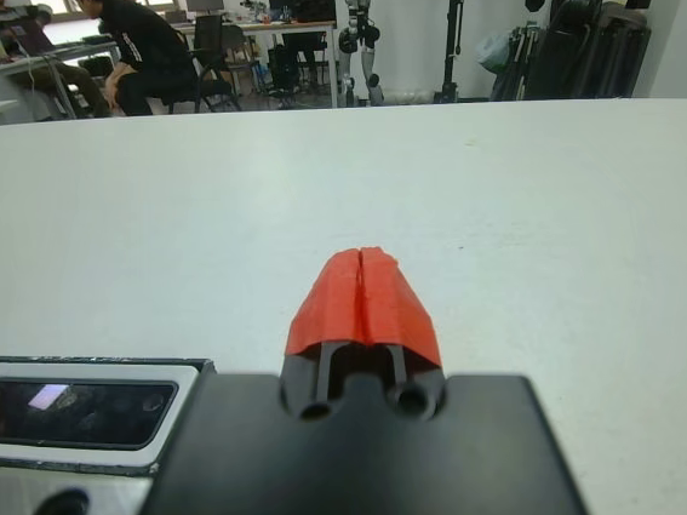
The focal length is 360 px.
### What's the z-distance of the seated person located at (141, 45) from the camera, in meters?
2.27

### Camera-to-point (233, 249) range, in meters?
0.27

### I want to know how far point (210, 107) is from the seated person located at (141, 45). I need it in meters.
0.59

